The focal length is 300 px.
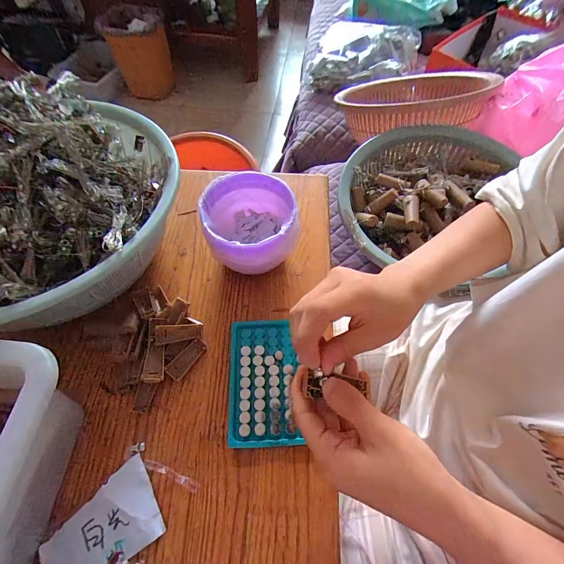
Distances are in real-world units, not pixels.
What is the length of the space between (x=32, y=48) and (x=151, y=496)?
1.725 meters

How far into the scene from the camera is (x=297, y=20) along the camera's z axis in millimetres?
2235

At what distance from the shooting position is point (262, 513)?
276mm

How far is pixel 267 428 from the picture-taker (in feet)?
1.004

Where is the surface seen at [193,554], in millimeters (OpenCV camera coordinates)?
(-77, 236, 262)

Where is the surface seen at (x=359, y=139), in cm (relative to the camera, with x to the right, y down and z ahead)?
(15.6, -28.7, 60.6)

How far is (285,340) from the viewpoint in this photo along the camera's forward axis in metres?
0.352

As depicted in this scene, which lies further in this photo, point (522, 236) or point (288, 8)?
point (288, 8)

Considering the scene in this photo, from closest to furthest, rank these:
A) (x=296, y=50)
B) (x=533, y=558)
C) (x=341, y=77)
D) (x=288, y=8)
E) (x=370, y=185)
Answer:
(x=533, y=558)
(x=370, y=185)
(x=341, y=77)
(x=296, y=50)
(x=288, y=8)

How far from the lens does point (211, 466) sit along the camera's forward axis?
0.966ft

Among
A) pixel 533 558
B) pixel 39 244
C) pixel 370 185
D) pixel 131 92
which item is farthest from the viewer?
pixel 131 92

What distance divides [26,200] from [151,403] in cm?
22.4

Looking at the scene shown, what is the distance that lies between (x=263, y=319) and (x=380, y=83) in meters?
0.630

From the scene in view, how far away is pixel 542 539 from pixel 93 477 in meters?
0.361

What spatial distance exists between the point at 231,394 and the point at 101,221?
0.217m

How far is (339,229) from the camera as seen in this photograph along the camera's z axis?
562 mm

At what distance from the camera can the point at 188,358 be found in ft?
1.114

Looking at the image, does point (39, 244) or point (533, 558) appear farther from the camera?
point (39, 244)

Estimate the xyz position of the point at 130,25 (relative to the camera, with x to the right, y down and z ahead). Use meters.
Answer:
(-0.658, -1.113, 1.311)

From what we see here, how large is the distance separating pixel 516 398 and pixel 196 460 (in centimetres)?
29.1

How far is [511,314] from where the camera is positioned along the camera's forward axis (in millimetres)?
245

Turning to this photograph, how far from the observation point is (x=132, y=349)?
1.070ft

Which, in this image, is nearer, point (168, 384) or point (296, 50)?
point (168, 384)
